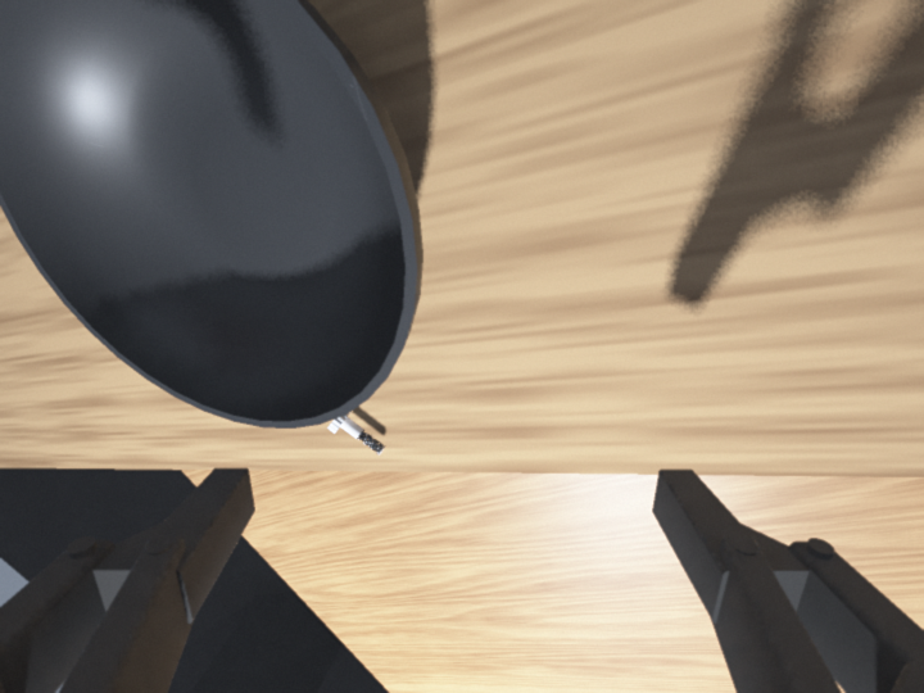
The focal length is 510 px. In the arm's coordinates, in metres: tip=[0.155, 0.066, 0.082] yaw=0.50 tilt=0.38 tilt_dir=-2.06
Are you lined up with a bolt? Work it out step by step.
Bolt: pixel (356, 431)
Where the gripper would land: (507, 369)
Offset right in the image ~ -0.059 m
Offset up in the image ~ -0.039 m
Image right, in the arm's axes = (cos(yaw), sin(yaw)) = (cos(0.50), sin(0.50)) = (0.878, 0.479)
Image up, in the arm's axes = (-sin(yaw), cos(yaw)) = (-0.479, 0.878)
Move = offset right * image right + offset up * image up = -0.059 * (0.878, 0.479) + (-0.039) * (-0.479, 0.878) = (-0.033, -0.063) m
New position = tip + move = (0.155, 0.066) + (-0.033, -0.063) = (0.122, 0.003) m
Length of the move = sqrt((-0.033)**2 + (-0.063)**2) = 0.071 m
Lined up (within 0.02 m)? 0.071 >= 0.02, so no
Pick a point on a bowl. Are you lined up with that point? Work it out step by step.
Bowl: pixel (213, 198)
Where the gripper would land: (507, 369)
Offset right in the image ~ -0.105 m
Offset up in the image ~ 0.050 m
Image right, in the arm's axes = (cos(yaw), sin(yaw)) = (cos(0.50), sin(0.50)) = (0.878, 0.479)
Image up, in the arm's axes = (-sin(yaw), cos(yaw)) = (-0.479, 0.878)
Move = offset right * image right + offset up * image up = -0.105 * (0.878, 0.479) + 0.050 * (-0.479, 0.878) = (-0.116, -0.006) m
New position = tip + move = (0.155, 0.066) + (-0.116, -0.006) = (0.039, 0.060) m
Length of the move = sqrt((-0.116)**2 + (-0.006)**2) = 0.116 m
Lined up (within 0.02 m)? 0.116 >= 0.02, so no
